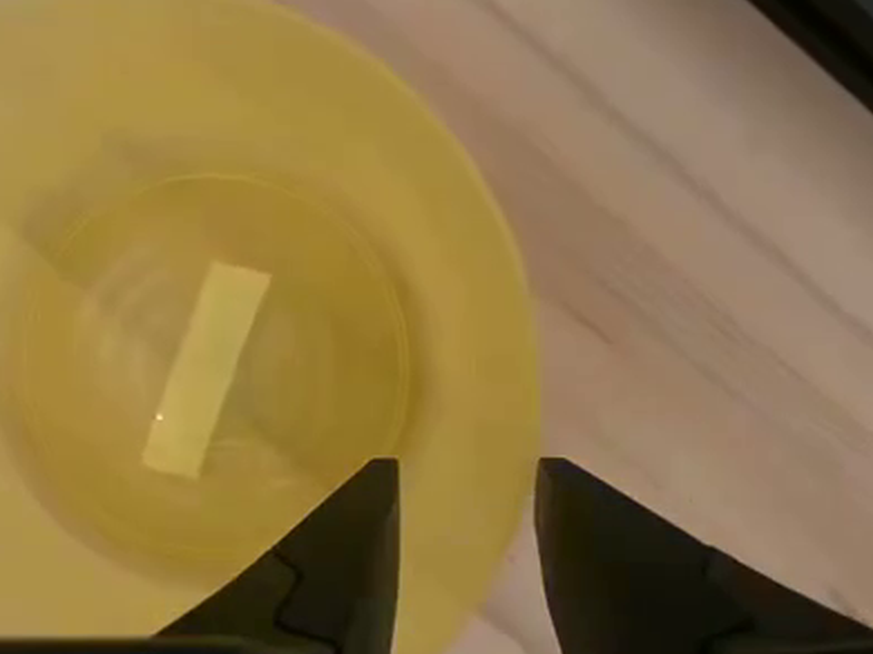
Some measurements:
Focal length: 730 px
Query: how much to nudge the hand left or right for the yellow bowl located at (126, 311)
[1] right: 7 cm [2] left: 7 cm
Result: 2
